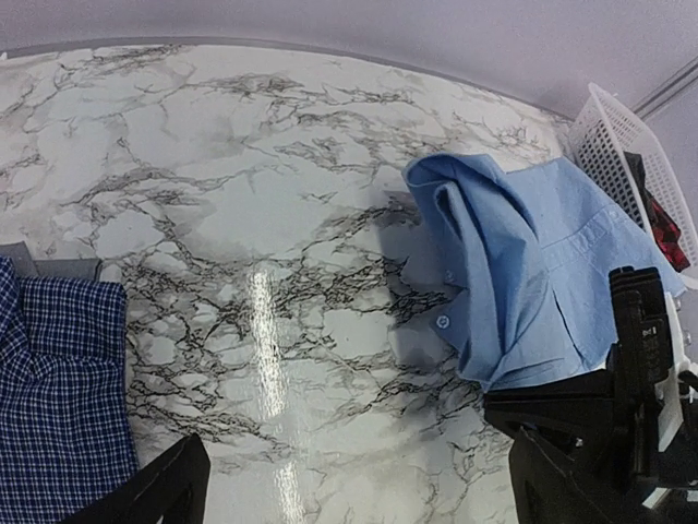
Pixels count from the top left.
Query: If someone looks at this photo as it is, which side, right or left, should they search for the dark blue checked shirt located at (67, 442)?
Result: Left.
Query: Would it be wrong to say the part of the dark blue checked shirt located at (67, 442) is in the left half of the picture?
Result: No.
Query: Which side edge of the frame is the light blue cloth located at (531, 239) farthest from: left or right?
Result: Left.
Query: To centre the light blue cloth located at (531, 239), which direction would be productive to pan, right or left?
Result: Right.
